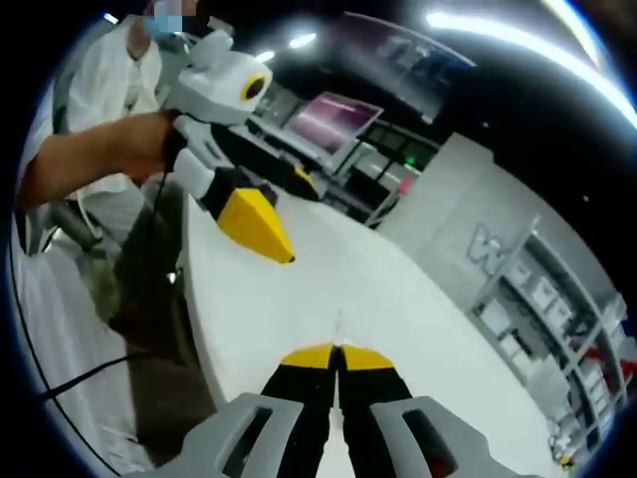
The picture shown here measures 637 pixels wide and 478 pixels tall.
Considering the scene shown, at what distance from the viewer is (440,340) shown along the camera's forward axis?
327mm

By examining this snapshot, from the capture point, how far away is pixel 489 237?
5.777ft

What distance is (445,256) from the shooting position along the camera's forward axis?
6.542 feet

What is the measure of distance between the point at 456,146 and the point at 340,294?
268.0cm

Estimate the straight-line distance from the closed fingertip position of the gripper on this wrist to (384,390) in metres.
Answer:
0.062

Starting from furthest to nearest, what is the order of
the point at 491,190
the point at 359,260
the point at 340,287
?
the point at 491,190, the point at 359,260, the point at 340,287

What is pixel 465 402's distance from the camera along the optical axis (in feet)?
0.604

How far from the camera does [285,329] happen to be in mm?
141

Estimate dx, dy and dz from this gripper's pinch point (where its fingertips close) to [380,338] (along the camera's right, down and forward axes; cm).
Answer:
(4.5, 4.5, 8.5)

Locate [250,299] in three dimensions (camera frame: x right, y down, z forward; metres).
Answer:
(-0.058, 0.038, 0.142)

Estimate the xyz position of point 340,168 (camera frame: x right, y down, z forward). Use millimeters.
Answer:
(181, -1339, 3388)

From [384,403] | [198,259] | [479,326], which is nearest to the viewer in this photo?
[384,403]

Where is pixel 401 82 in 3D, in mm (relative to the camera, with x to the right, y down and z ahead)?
(180, -418, 384)

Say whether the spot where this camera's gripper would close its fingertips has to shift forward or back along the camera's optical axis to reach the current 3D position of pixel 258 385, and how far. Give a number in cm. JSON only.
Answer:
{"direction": "back", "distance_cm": 3.8}

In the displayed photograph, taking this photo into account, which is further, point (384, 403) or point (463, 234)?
point (463, 234)

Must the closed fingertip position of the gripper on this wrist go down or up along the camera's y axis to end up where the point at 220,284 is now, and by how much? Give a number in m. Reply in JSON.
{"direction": "up", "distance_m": 0.029}

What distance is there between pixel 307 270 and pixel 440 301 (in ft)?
1.955

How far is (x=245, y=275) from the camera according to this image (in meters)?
0.159

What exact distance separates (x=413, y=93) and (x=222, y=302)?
56.2 cm

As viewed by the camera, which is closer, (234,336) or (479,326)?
(234,336)

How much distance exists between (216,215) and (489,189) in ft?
8.519

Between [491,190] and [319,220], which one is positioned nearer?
[319,220]

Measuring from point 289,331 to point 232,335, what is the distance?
0.046 metres

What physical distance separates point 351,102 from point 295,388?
614 mm

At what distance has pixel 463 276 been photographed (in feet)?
6.100

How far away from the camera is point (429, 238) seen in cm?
211.1

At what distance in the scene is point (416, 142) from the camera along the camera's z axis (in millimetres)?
2658
